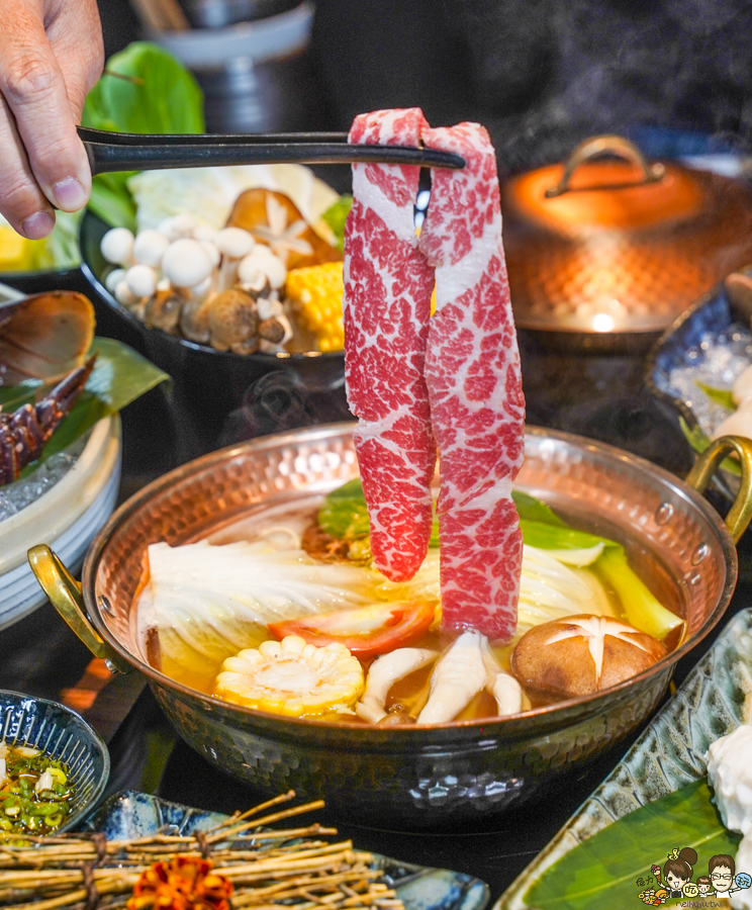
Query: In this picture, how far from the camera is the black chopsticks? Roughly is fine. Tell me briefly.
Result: Roughly 39 cm from the viewpoint.
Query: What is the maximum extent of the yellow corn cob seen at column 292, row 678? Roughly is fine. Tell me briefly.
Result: Somewhere around 5 cm.
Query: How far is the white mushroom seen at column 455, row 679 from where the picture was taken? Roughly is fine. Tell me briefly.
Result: About 43 cm from the camera.
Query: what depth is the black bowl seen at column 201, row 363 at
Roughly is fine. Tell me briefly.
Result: Around 64 cm.
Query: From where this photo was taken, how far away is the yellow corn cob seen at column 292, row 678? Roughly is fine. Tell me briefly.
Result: I'd estimate 44 cm.
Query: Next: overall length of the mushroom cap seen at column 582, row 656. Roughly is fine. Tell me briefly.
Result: Estimated 5 cm.
